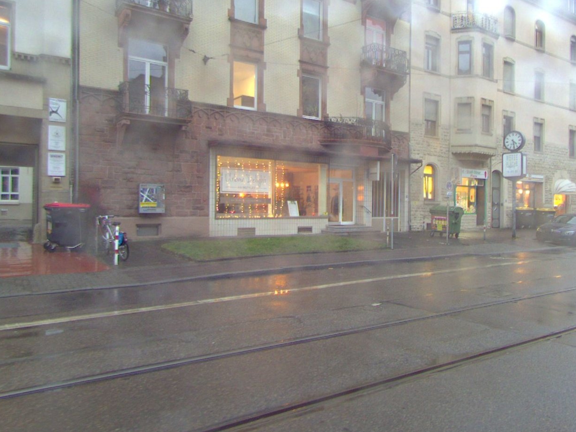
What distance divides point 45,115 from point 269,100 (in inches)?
341

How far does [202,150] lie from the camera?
1796 centimetres

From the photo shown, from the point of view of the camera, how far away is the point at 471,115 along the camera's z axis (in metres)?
25.9

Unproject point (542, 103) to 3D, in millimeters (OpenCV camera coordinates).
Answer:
(18113, -7743, 32373)

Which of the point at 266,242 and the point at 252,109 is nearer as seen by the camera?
the point at 266,242

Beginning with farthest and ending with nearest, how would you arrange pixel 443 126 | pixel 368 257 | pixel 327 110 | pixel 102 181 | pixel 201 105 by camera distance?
pixel 443 126 → pixel 327 110 → pixel 201 105 → pixel 102 181 → pixel 368 257

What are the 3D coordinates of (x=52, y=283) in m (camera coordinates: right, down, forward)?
(-4.39, 1.20, 8.65)

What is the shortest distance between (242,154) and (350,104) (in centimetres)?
635

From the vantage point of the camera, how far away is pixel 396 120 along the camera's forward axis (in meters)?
23.9

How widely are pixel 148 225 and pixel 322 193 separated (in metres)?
8.15

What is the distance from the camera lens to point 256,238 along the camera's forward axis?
49.7 ft

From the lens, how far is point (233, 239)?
15056 mm

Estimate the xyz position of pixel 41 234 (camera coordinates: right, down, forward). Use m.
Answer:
(-7.84, 0.55, 14.74)

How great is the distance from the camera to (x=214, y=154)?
1819 centimetres

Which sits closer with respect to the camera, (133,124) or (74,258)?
(74,258)

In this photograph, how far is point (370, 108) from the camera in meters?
23.3

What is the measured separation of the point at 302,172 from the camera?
1068 inches

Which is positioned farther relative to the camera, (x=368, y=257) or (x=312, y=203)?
(x=312, y=203)

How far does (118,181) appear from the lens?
639 inches

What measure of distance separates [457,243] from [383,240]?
3.95 meters

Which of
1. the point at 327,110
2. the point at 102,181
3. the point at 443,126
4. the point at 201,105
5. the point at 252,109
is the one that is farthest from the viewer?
the point at 443,126

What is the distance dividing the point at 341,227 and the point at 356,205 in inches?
102

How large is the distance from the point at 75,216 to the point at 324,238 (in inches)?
304
